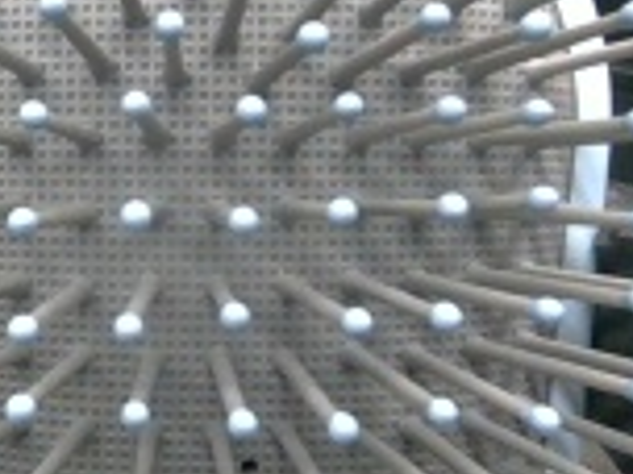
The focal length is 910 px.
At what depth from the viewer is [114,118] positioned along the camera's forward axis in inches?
3.40

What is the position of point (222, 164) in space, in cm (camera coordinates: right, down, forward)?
(-0.9, -0.7, 8.8)

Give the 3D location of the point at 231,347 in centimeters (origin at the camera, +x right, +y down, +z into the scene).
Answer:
(-0.9, 1.1, 9.0)

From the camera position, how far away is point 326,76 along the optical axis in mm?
89

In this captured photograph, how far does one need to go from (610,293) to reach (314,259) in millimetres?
27

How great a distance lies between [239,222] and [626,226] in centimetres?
3.7

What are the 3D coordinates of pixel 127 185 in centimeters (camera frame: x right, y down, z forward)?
(-1.9, -0.5, 8.7)

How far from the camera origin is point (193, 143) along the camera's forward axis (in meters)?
0.087

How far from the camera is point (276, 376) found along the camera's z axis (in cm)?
9.2

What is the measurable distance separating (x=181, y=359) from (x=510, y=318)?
0.032 m

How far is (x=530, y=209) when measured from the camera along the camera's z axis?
8.9 centimetres

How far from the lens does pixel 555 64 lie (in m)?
0.094

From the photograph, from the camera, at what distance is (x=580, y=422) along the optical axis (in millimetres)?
91

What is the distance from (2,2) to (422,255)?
49 millimetres

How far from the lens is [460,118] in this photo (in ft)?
0.282

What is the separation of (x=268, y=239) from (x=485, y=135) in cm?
2.3

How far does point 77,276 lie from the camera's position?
0.087m
